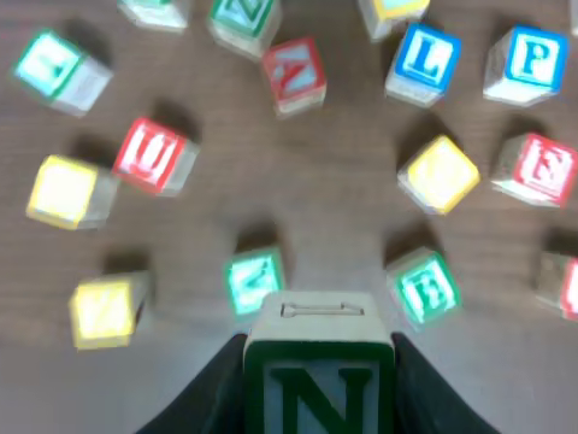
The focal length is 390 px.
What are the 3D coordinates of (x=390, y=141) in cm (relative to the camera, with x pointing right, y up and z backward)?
(6.4, 4.7, -24.2)

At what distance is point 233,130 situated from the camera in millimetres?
247

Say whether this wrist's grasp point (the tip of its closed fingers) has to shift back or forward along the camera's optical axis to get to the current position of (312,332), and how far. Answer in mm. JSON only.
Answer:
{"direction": "back", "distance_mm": 19}

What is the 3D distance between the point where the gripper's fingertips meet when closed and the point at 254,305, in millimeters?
128

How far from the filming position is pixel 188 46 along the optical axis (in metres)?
0.25

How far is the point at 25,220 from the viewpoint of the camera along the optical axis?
257 millimetres

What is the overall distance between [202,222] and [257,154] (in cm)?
5.4

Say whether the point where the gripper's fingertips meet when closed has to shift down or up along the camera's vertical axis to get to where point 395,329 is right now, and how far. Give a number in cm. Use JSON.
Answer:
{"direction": "down", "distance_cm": 3.8}

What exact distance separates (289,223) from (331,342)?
17.6 centimetres

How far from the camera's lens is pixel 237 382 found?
0.261 ft

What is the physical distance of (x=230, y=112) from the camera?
0.25 metres

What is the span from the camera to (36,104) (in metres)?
0.25

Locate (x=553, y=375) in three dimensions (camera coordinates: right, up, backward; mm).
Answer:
(171, -103, -241)

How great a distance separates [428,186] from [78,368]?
9.65 inches

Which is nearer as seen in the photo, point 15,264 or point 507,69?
point 507,69

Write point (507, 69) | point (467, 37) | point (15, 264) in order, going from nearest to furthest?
1. point (507, 69)
2. point (467, 37)
3. point (15, 264)

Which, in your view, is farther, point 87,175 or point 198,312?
point 198,312

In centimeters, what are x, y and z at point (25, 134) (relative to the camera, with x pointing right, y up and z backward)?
(-16.5, 5.2, -25.5)

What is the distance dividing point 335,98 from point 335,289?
120 mm

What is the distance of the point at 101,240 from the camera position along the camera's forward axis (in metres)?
0.25

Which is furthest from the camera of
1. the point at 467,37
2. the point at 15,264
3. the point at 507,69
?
the point at 15,264

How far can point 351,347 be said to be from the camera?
0.07 metres

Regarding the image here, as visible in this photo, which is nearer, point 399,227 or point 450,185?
point 450,185

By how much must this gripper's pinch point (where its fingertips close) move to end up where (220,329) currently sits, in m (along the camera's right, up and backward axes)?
(-0.048, -0.038, -0.157)

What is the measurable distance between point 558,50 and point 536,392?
0.21 meters

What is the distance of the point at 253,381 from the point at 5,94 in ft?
0.89

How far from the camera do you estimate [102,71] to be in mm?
239
